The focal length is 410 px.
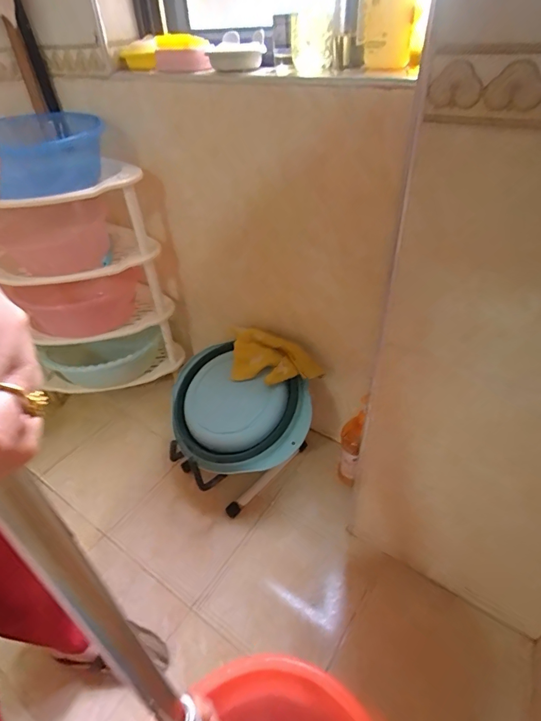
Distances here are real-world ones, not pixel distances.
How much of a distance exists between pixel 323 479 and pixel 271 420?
9.30 inches

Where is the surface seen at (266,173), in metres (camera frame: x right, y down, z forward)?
(-0.008, -0.405, 0.887)

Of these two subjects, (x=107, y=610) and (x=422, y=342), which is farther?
(x=422, y=342)

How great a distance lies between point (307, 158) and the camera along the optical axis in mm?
809

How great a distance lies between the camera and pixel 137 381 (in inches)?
53.11

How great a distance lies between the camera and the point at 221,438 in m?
1.00

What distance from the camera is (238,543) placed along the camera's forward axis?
3.268 feet

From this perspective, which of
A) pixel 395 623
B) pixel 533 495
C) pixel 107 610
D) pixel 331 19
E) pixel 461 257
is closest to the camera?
pixel 107 610

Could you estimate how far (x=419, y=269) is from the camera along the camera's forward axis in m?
0.54

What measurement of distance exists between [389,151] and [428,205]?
22.9cm

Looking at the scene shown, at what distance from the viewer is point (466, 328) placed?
0.55m

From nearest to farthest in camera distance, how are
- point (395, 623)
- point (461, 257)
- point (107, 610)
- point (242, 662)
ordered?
point (107, 610) < point (461, 257) < point (242, 662) < point (395, 623)

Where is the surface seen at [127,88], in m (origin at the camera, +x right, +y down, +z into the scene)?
(-0.331, -0.629, 0.946)

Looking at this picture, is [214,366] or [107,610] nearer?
[107,610]

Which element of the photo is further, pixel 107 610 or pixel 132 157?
pixel 132 157

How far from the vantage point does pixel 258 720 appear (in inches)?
23.10

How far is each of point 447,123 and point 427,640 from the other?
916 millimetres

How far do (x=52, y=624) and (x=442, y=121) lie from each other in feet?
2.98

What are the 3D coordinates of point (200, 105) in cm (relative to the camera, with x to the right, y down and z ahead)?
(-14.8, -54.0, 86.7)

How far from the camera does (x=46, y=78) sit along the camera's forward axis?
1058mm

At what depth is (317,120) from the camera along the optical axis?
74.5 centimetres

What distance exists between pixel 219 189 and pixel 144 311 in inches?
18.60

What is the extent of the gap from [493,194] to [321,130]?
0.43m
